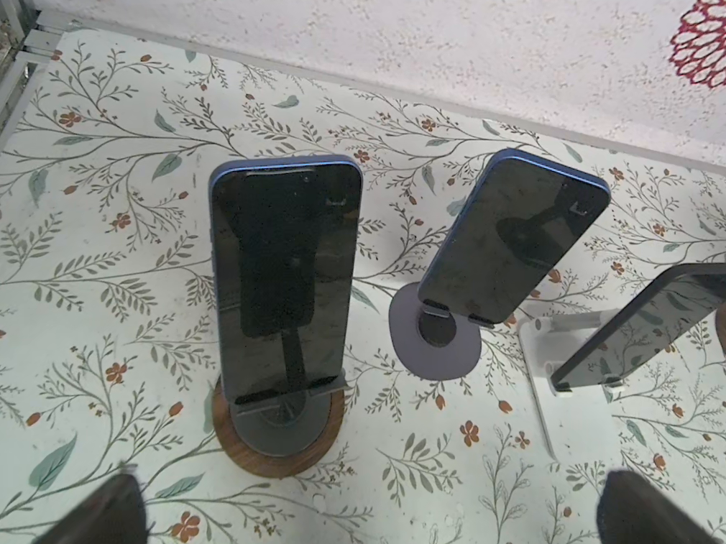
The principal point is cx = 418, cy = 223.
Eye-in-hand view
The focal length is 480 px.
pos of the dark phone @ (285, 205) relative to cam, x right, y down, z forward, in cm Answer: [-4.4, -0.8, 22.2]
